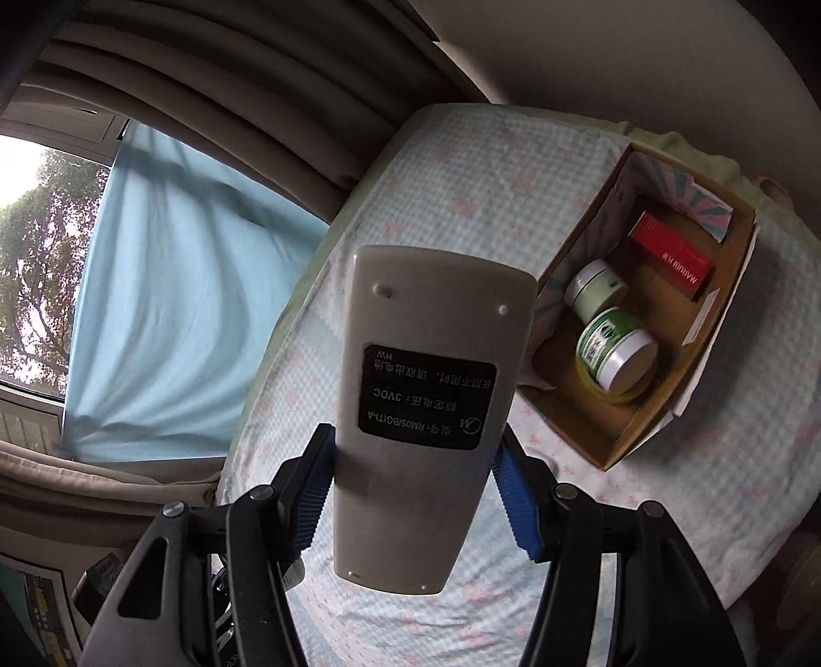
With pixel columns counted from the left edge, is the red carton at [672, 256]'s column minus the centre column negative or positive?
positive
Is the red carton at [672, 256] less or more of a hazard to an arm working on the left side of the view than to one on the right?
less
